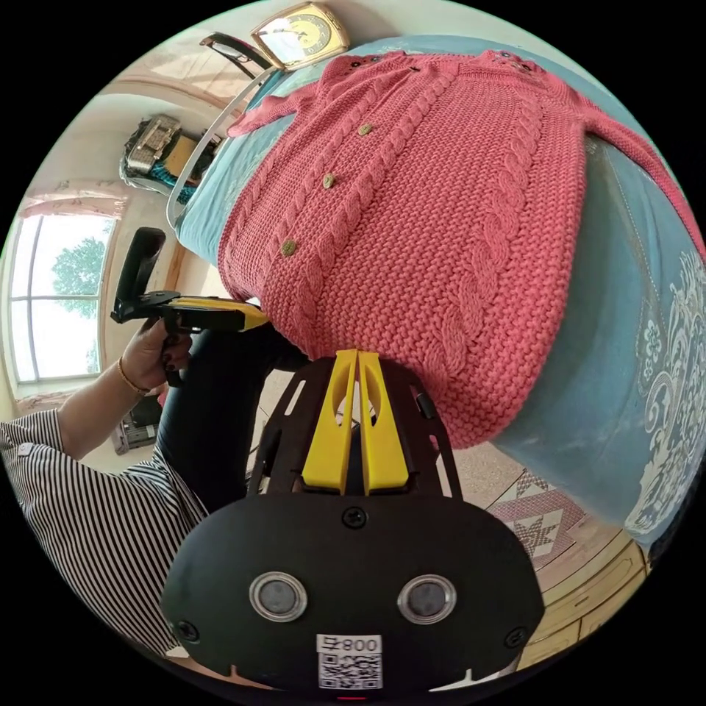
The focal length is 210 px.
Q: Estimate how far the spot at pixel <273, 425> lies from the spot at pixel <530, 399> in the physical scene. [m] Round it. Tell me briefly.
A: About 0.17 meters, straight-line.
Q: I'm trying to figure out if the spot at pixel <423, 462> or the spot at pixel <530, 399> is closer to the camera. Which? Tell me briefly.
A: The spot at pixel <423, 462>, it seems.
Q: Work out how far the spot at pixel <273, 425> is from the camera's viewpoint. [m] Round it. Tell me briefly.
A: Its depth is about 0.08 meters.
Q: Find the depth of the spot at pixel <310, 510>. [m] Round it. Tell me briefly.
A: That's 0.05 meters.
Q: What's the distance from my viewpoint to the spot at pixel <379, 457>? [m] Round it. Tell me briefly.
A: 0.07 meters.
